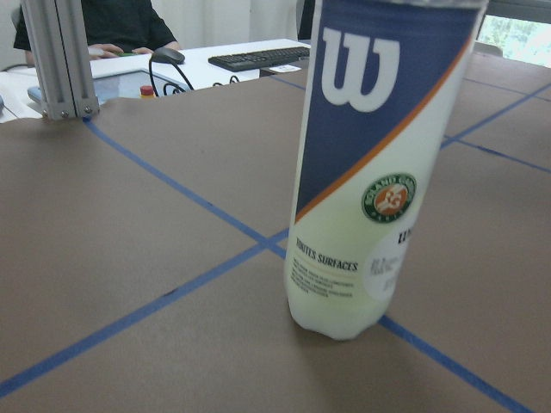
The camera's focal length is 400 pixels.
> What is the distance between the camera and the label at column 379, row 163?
194 mm
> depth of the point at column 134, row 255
316 mm
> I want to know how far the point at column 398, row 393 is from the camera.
241 mm
